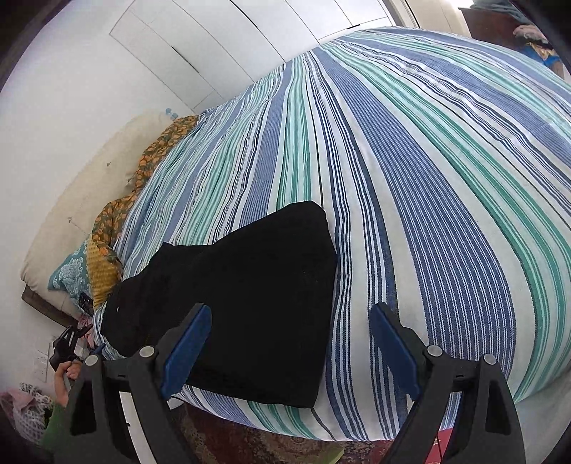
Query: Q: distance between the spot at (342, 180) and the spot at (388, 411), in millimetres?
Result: 218 mm.
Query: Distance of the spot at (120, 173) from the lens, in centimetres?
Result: 99.9 cm.
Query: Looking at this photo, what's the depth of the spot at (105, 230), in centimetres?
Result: 68.6 cm.
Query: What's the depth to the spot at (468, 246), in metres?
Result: 0.110 m.
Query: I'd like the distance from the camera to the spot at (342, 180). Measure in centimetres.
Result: 22.9 cm.
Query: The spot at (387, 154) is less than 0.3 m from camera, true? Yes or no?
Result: Yes.
